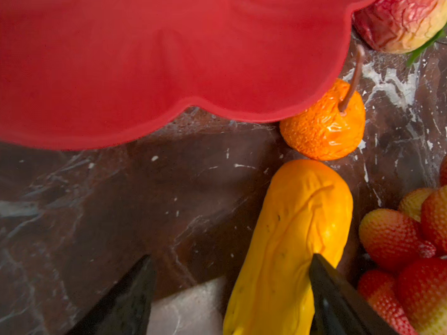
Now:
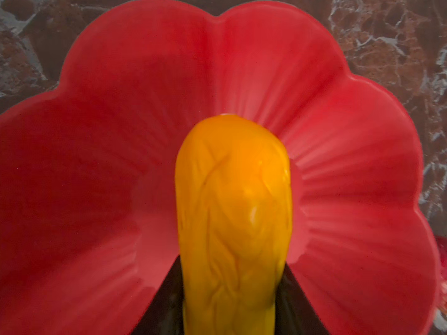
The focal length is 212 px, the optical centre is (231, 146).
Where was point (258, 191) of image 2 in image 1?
moved
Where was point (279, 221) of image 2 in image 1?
moved
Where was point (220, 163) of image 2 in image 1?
moved
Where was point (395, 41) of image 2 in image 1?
out of view
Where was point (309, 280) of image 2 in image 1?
[258, 4]
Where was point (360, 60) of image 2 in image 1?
out of view
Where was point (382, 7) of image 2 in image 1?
out of view
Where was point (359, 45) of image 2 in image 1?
out of view
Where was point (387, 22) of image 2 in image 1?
out of view
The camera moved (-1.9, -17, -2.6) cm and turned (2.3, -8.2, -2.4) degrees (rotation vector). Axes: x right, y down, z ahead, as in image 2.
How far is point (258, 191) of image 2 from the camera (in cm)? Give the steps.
In image 1: it moved, so can't triangulate
Depth by eye ≈ 6.4 cm
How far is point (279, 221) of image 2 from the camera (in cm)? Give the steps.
In image 1: it moved, so can't triangulate
Depth by eye ≈ 6.7 cm
